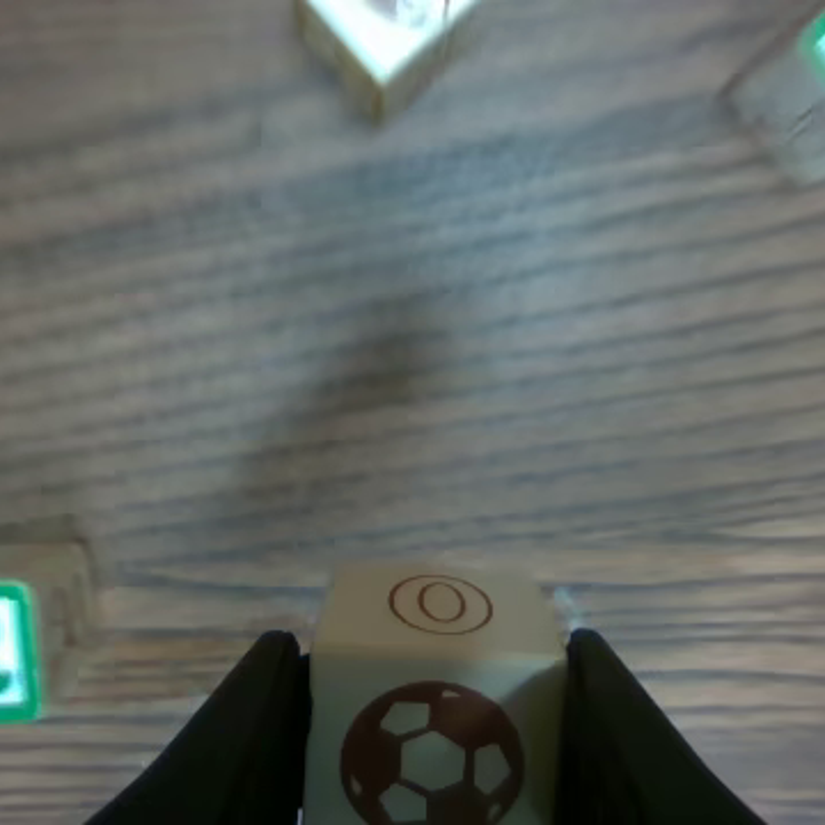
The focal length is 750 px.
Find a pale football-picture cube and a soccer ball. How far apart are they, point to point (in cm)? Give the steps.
Pale football-picture cube: pixel (436, 649), depth ~ 8.2 cm
Soccer ball: pixel (431, 745), depth ~ 8.0 cm
Difference across the image ~ 1.0 cm
Depth difference = 8.2 - 8.0 = 0.2 cm
Straight-line distance = sqrt(difference across the image**2 + depth difference**2) = sqrt(1.0**2 + 0.2**2) = 1.0 cm
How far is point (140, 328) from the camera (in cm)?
17.3
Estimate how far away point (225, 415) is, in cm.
17.5
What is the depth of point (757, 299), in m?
0.176
